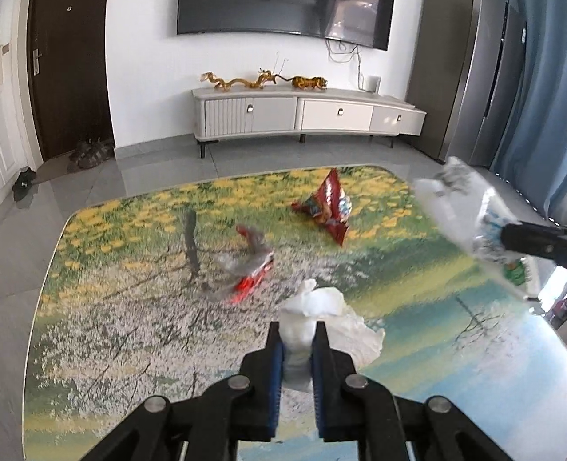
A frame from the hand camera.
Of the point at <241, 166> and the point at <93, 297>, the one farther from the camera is the point at <241, 166>.
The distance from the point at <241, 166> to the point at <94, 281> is 136.2 cm.
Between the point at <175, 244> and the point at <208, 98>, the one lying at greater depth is the point at <208, 98>.
